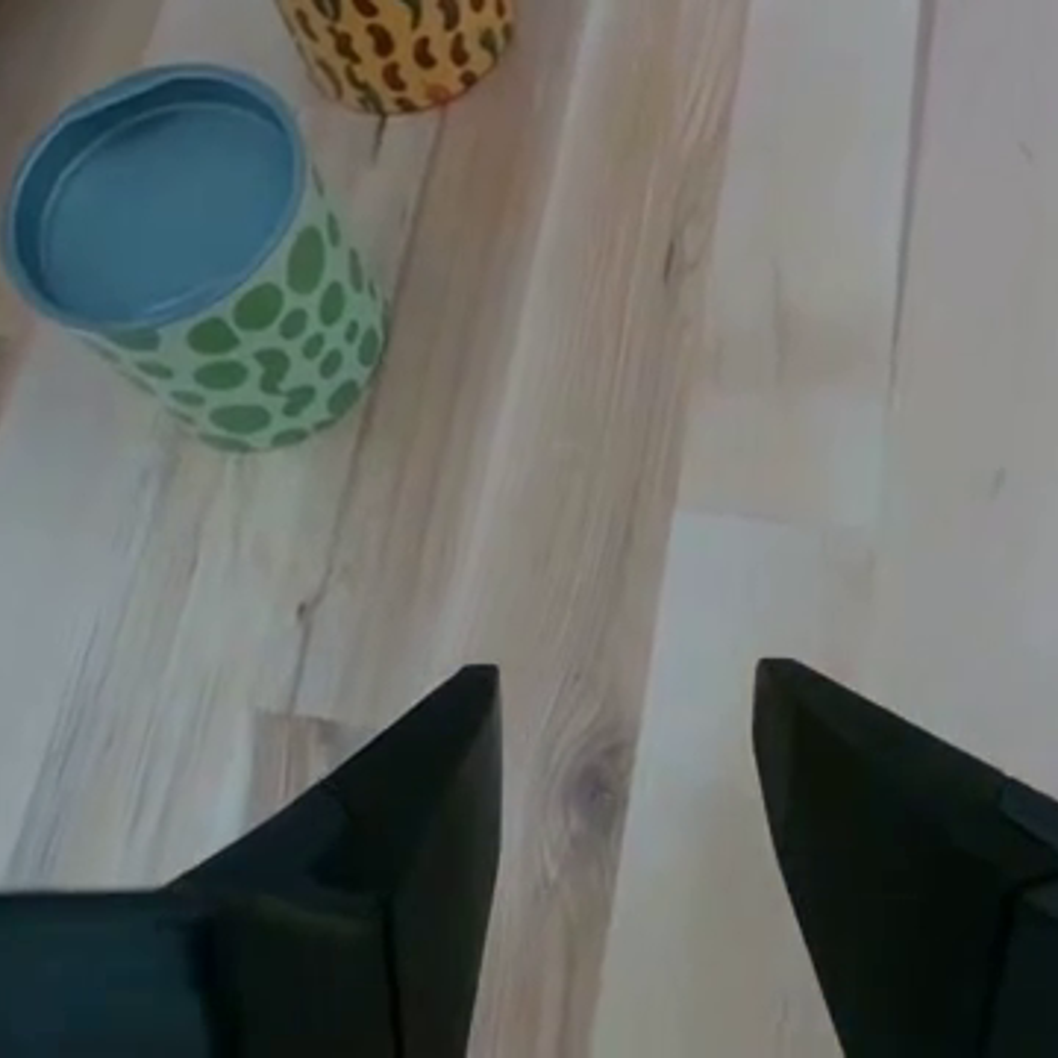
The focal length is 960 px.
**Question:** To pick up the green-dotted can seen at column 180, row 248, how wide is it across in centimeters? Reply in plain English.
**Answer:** Around 5.6 cm, I'd say.

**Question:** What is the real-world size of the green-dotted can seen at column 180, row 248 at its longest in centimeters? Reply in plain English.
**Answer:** My estimate is 8.2 cm.

